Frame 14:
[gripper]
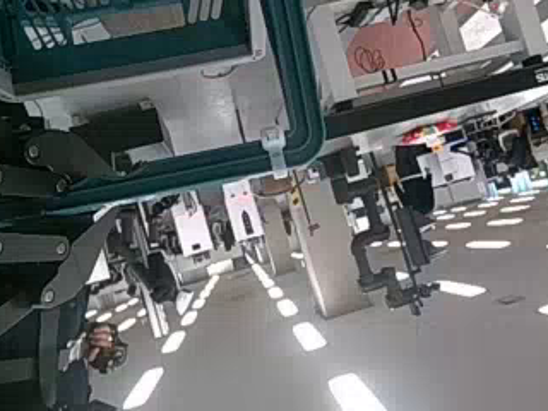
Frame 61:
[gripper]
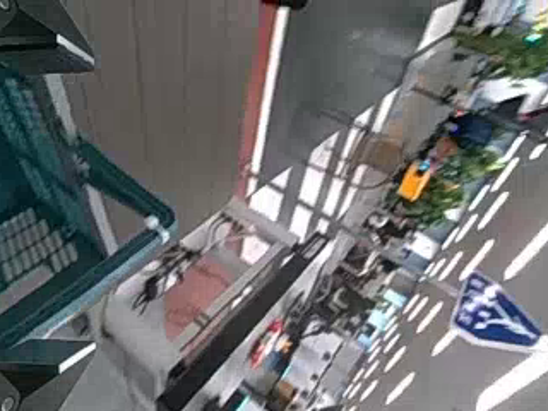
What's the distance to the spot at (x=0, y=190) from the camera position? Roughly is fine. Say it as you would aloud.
Forty-one centimetres
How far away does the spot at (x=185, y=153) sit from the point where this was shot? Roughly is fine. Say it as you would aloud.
Sixty-seven centimetres
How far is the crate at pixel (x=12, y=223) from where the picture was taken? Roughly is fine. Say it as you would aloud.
Forty-two centimetres
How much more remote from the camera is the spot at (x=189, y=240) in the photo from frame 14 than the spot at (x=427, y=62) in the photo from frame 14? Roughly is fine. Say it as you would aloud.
Four hundred thirty-eight centimetres
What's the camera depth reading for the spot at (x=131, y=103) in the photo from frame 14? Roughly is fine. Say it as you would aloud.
Two hundred forty-six centimetres
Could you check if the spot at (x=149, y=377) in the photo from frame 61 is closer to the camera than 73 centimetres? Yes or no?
No
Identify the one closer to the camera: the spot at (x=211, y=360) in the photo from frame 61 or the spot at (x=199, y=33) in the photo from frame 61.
The spot at (x=199, y=33) in the photo from frame 61
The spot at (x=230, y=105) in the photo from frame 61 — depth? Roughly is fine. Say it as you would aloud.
Seventy-one centimetres
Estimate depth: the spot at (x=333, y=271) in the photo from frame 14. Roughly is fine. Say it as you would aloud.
Five hundred thirty-nine centimetres
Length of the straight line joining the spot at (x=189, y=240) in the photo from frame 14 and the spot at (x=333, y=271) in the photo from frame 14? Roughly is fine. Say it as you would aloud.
Two hundred thirty-one centimetres
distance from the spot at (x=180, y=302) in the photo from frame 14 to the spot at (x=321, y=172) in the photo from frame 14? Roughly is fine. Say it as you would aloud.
One hundred thirty-eight centimetres
